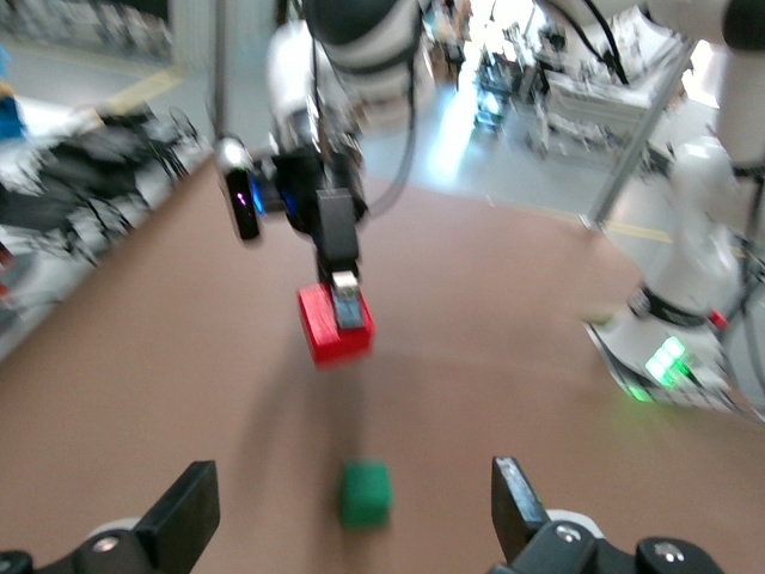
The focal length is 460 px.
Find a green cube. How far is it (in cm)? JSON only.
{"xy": [365, 493], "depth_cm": 49.2}
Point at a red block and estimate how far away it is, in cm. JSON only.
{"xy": [332, 346], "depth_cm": 43.3}
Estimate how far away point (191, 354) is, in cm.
68.0
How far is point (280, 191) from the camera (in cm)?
47.9
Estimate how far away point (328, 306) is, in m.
0.45
